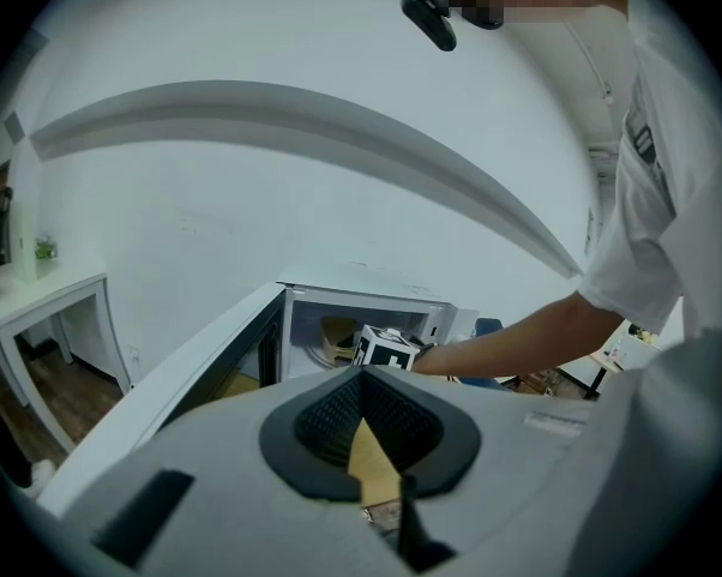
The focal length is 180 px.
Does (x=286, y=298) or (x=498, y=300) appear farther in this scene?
(x=498, y=300)

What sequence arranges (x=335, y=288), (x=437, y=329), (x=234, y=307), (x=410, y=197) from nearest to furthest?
(x=234, y=307) → (x=335, y=288) → (x=437, y=329) → (x=410, y=197)

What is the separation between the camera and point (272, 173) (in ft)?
1.736

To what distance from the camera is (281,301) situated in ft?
0.829

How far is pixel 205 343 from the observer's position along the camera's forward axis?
109 millimetres

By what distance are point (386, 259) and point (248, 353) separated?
2.133 ft

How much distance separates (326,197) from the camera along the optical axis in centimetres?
60.7

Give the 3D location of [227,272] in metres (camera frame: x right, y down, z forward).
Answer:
(-0.499, -0.054, 0.580)

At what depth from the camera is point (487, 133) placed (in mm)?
537

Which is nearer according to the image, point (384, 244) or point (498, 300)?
point (384, 244)

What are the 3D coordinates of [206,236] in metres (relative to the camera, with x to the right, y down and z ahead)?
(-0.562, -0.184, 0.522)

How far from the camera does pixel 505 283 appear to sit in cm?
103.3

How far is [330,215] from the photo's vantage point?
0.630 metres

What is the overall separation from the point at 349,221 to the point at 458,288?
0.670m

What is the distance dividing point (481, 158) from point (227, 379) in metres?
0.961

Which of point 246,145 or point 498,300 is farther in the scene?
point 498,300

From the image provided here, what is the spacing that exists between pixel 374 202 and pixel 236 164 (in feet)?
1.755

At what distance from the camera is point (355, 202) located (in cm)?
64.0

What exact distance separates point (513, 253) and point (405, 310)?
115.1 centimetres

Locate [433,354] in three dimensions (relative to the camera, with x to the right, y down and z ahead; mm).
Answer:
(110, 101, 259)

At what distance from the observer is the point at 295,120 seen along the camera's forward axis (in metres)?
0.486

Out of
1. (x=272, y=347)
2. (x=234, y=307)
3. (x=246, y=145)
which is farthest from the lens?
(x=246, y=145)

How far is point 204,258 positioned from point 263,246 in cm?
24.0
